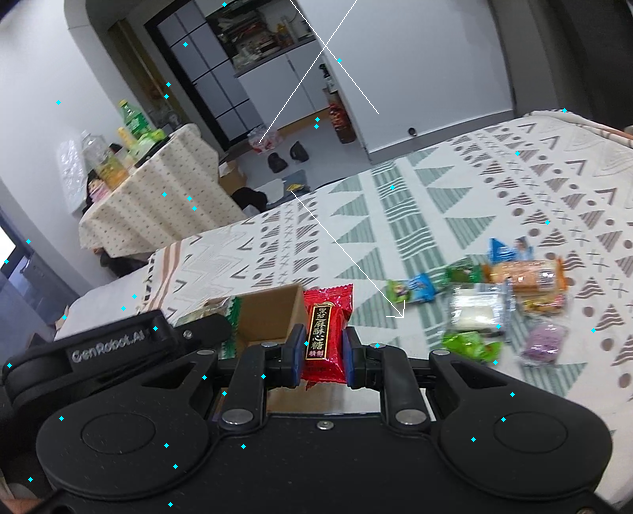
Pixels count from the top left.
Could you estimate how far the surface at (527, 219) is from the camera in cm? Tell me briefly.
Depth: 33.1 cm.
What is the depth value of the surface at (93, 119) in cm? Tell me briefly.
It's about 115.7 cm away.
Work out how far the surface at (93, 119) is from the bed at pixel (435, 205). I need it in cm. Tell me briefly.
It comes to 182.1 cm.
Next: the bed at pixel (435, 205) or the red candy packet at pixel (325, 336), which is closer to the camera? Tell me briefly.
Going with the red candy packet.
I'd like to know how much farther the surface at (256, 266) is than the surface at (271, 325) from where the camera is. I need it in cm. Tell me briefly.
About 19.7 cm.
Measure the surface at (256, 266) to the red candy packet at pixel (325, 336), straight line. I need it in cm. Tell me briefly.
That's roughly 43.8 cm.
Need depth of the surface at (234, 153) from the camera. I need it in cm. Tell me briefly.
Roughly 282.2 cm from the viewpoint.
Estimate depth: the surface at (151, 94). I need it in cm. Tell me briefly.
Maybe 235.4 cm.
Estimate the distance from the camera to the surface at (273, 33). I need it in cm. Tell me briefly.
Its depth is about 215.9 cm.
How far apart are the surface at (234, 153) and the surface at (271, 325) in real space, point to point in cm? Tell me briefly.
Close to 288.2 cm.
